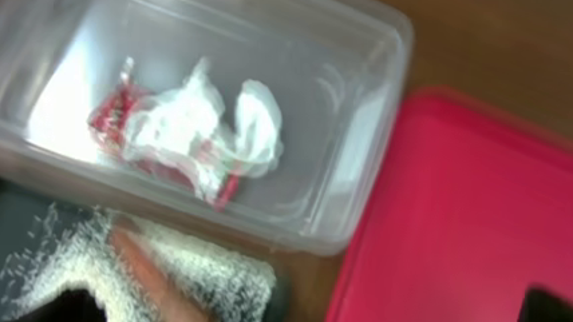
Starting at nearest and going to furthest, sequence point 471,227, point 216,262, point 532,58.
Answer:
1. point 216,262
2. point 471,227
3. point 532,58

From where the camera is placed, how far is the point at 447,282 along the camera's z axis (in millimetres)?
406

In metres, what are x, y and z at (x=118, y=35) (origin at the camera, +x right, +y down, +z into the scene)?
(-0.152, -0.114, 0.401)

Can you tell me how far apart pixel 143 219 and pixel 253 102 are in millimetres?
138

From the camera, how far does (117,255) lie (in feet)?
1.175

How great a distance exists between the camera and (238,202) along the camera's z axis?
0.389m

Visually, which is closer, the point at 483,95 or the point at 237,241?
the point at 237,241

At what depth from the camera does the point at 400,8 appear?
0.450 m

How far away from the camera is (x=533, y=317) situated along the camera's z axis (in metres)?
0.086

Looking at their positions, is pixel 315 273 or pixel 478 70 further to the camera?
pixel 478 70

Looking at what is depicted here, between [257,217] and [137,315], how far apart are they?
126 millimetres

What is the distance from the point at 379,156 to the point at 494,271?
0.200m

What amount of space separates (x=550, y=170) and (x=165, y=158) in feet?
1.275

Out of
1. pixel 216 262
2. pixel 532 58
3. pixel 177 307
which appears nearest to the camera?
pixel 177 307

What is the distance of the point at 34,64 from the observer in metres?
0.387

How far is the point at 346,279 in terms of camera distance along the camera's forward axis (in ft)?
1.286

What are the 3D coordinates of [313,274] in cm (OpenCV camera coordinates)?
(2.5, 10.2, 39.1)

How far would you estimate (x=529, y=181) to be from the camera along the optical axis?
17.24 inches

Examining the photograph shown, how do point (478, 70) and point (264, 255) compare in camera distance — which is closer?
point (264, 255)

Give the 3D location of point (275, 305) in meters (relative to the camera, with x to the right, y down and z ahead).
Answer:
(-0.009, 0.125, 0.379)

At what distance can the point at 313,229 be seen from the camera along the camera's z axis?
1.284ft

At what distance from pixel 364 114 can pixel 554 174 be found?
240 millimetres

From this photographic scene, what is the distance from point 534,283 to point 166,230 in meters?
0.358
